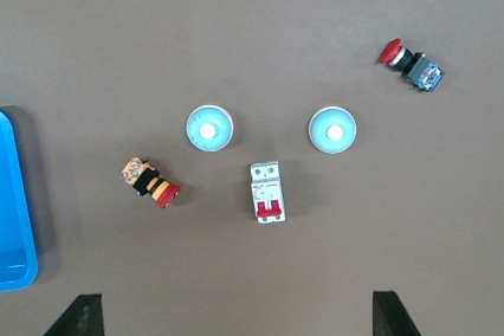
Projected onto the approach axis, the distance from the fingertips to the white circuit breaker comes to 43.0 centimeters.
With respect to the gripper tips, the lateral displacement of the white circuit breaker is 1.4 centimeters to the right.
